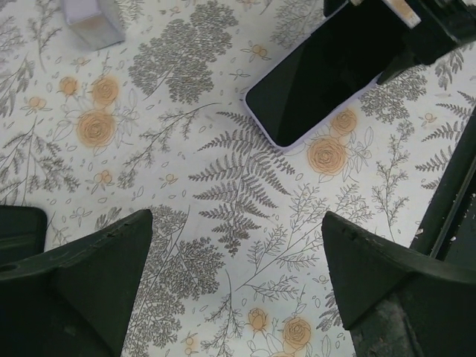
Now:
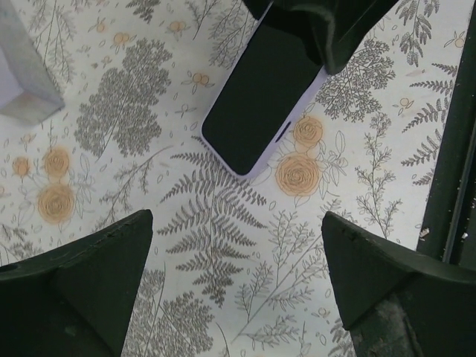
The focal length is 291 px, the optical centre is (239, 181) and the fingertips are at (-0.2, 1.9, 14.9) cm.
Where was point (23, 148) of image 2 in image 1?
[74, 69]
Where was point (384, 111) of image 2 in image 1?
[410, 120]
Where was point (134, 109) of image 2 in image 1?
[192, 61]
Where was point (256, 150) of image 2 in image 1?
[297, 129]
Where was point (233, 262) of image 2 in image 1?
[253, 219]
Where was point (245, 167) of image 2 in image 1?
[284, 141]
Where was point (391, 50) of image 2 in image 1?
[427, 70]
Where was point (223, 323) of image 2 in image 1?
[232, 271]
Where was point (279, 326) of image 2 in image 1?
[281, 284]
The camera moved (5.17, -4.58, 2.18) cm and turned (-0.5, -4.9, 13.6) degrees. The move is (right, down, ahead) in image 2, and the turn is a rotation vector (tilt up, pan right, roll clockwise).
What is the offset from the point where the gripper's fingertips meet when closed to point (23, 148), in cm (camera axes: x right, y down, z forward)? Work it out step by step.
Match in image 1: (74, 69)
Lens distortion: small
Without the rotation = (74, 69) rotated by (0.5, 4.9, -13.6) degrees = (84, 109)
Parallax in x = 84 - 23 = 61 px
Pixels from centre = 84 - 239 = -155 px
Depth = (focal length * move right - pixels from centre * move ahead) / parallax = (291 * 5.17 - (-155) * 2.18) / 61 = (1504.47 - (-337.9)) / 61 = 1842.37 / 61 = 30.2 cm
Right of the camera: about -22.7 cm
Down from the camera: about -3.5 cm
From the fingertips = (right, down, depth) - fingertips = (-22.7, -3.5, 30.2) - (-0.2, 1.9, 14.9) = (-22.5, -5.4, 15.3) cm
Would the fingertips close on that exact spot? no
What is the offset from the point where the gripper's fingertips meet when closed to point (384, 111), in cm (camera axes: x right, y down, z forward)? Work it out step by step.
Match in image 1: (410, 120)
Lens distortion: small
Without the rotation = (410, 120) rotated by (0.5, 4.9, -13.6) degrees = (425, 70)
Parallax in x = 425 - 384 = 41 px
Pixels from centre = 425 - 239 = 186 px
Depth = (focal length * move right - pixels from centre * move ahead) / parallax = (291 * 5.17 - 186 * 2.18) / 41 = (1504.47 - 405.48) / 41 = 1098.99 / 41 = 26.8 cm
Right of the camera: about 13.5 cm
Down from the camera: about -6.5 cm
From the fingertips = (right, down, depth) - fingertips = (13.5, -6.5, 26.8) - (-0.2, 1.9, 14.9) = (13.7, -8.4, 11.9) cm
Would the fingertips close on that exact spot? no
